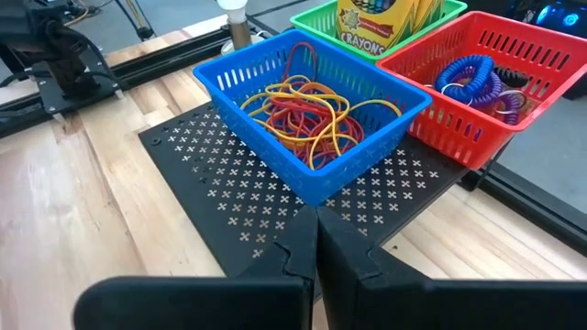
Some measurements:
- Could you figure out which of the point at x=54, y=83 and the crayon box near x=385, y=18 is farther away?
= point at x=54, y=83
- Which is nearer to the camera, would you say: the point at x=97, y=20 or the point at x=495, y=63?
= point at x=495, y=63
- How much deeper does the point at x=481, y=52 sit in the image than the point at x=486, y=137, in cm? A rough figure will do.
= 10
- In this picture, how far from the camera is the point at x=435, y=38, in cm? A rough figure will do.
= 27
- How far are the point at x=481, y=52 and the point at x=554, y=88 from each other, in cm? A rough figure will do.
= 7
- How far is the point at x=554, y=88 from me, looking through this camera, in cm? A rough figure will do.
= 26
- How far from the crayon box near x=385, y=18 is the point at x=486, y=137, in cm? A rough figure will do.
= 14
